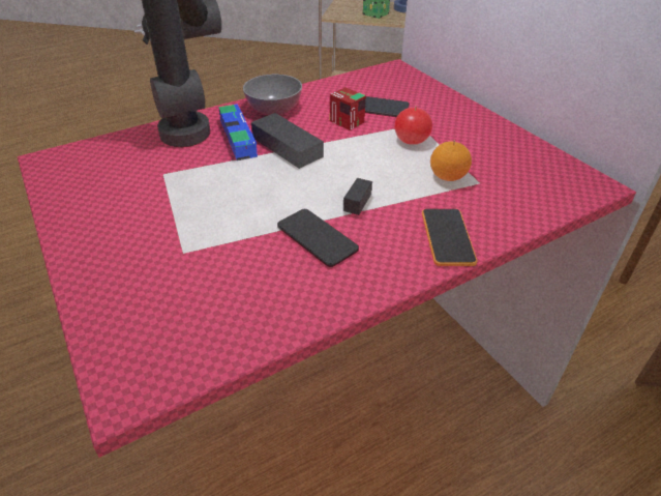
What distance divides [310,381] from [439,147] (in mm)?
834

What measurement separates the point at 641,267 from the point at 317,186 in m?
1.457

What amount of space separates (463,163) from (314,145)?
0.291 metres

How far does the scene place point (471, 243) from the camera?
886 millimetres

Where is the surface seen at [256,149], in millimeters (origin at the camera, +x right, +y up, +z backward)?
(-153, 202, -1078)

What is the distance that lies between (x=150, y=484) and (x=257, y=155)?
860mm

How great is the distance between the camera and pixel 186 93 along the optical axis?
1.059 meters

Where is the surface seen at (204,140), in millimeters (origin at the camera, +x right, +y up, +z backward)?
(-274, 233, -1134)

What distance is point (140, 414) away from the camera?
25.76 inches

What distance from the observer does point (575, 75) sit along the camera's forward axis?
1.052 m

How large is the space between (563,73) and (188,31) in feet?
2.711

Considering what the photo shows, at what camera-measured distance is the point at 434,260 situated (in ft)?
2.809

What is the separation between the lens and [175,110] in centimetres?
107.0

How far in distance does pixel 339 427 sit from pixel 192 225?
782mm

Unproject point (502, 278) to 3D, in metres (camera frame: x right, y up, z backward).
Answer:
(0.464, -0.080, -1.459)

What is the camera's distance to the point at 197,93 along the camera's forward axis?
1069 mm

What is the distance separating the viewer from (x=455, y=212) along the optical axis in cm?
94.7

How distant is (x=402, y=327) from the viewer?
1.703 metres
